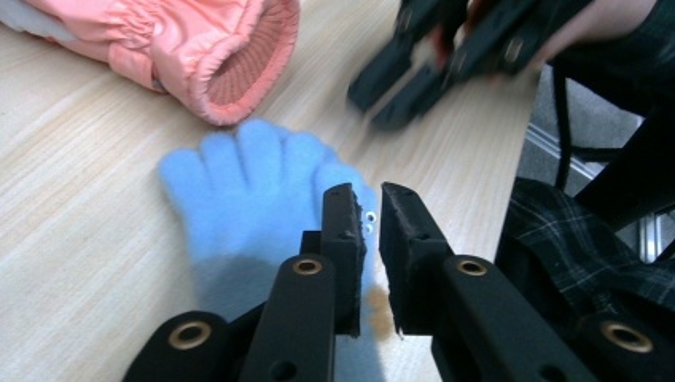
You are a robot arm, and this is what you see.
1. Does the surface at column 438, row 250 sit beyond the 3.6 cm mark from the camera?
Yes.
